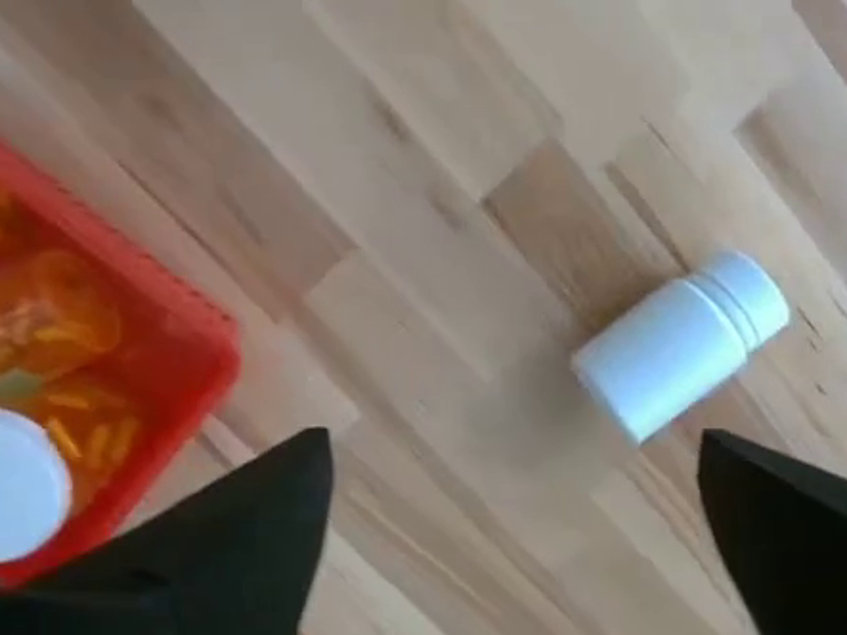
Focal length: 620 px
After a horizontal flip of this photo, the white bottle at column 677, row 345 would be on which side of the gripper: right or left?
left
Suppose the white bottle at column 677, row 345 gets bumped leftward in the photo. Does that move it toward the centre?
yes
